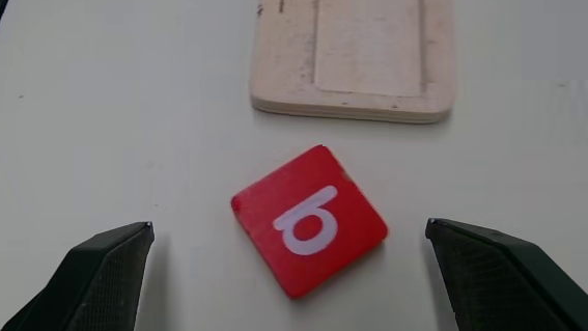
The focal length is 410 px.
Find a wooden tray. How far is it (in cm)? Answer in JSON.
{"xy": [356, 37], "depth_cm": 12.7}
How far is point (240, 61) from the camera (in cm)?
13.1
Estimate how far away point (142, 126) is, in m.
0.126
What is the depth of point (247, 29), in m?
0.135
